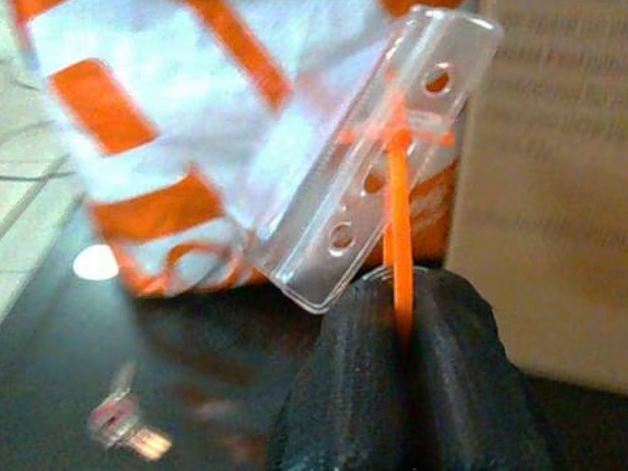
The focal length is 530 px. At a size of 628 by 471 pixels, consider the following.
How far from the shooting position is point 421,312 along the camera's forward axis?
0.255ft

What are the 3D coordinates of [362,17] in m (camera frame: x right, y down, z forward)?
(0.026, -0.115, 0.279)

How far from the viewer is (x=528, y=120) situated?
0.229 meters

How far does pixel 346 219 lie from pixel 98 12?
0.810 feet

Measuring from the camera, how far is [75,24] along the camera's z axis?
30.7 cm

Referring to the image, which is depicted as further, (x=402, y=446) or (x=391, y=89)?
(x=391, y=89)

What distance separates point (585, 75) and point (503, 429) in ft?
0.644

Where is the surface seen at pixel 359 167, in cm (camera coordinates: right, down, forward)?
(1.1, -1.6, 12.2)

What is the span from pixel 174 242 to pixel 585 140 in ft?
0.880

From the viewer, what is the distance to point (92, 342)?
1.286 ft

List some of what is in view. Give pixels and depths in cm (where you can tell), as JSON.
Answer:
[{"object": "clear plastic perforated key tag", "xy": [375, 155]}, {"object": "brown cardboard box", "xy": [624, 155], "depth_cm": 22.6}]

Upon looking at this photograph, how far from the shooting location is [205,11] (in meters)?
0.291

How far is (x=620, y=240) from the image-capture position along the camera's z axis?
255 millimetres

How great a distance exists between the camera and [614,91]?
210 millimetres

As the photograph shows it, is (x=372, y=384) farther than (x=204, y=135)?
No

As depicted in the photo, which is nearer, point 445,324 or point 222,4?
point 445,324

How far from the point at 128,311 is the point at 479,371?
1.248ft

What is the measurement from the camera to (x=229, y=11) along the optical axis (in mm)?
288
